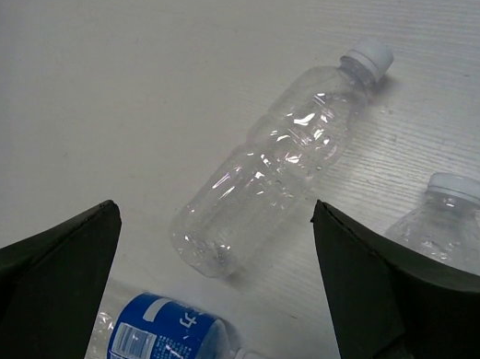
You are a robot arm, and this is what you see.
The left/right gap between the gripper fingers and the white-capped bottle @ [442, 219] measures 14.0 cm to the right.
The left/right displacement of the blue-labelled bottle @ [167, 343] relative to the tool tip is 4.0 cm to the left.
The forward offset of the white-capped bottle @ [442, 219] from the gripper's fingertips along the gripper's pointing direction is 3.8 cm.
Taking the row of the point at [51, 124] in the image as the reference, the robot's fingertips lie below it.
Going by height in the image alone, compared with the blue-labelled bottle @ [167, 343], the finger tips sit higher.
